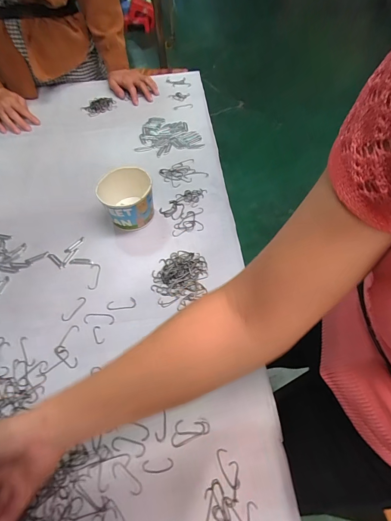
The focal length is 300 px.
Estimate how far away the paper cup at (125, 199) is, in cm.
53.4
